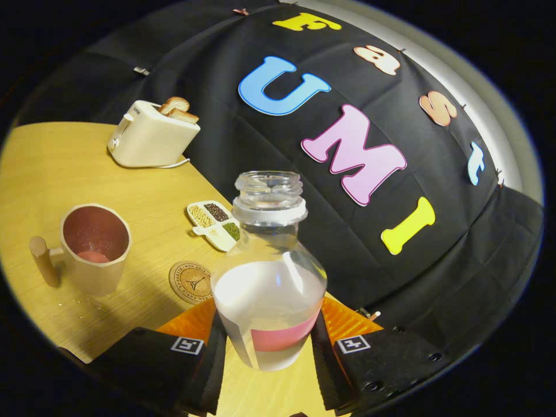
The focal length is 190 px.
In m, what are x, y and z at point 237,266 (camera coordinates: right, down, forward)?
(-0.019, 0.032, 0.086)

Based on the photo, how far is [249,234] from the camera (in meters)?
0.085

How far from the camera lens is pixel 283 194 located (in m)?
0.081

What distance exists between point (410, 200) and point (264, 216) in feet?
2.592

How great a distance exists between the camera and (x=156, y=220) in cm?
31.7

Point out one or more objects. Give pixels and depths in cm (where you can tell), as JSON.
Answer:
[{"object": "open bottle", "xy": [269, 272], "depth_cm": 8.3}, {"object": "table", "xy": [52, 168]}, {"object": "cup", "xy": [95, 249]}, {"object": "coaster", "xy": [190, 282], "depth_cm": 24.7}]

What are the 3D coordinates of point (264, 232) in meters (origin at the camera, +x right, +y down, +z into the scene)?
(-0.006, 0.012, 0.082)

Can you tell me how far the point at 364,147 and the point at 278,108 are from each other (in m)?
0.356

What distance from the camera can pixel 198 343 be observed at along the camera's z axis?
61 millimetres

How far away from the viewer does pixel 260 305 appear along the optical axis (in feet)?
0.257

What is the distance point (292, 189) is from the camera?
0.083 meters

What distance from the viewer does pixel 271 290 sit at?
0.263 feet

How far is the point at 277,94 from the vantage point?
599 millimetres

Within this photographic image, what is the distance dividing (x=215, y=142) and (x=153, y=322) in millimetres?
685

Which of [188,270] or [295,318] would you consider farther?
[188,270]

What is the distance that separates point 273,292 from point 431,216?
0.893 meters

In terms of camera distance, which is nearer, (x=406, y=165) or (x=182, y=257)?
(x=182, y=257)

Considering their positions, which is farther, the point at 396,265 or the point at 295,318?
the point at 396,265
